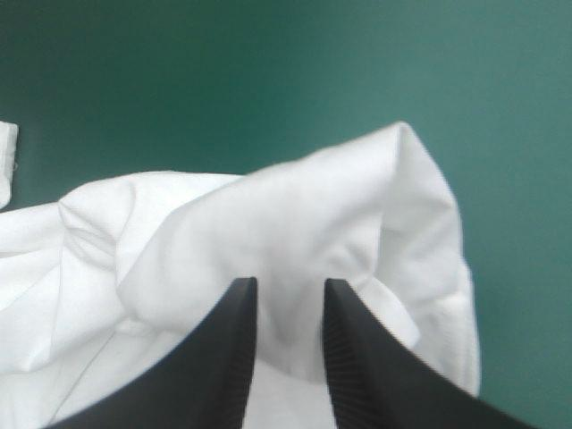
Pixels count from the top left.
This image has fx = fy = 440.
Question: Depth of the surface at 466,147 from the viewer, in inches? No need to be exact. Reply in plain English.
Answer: The camera is separated from the surface at 466,147 by 7 inches.

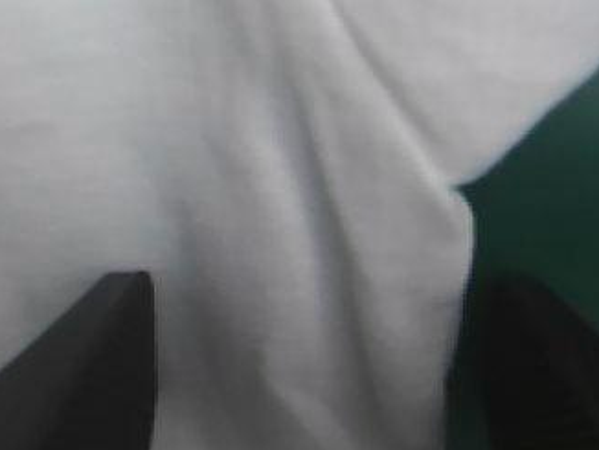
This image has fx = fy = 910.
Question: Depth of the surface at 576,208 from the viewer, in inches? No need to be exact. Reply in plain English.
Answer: The camera is separated from the surface at 576,208 by 5 inches.

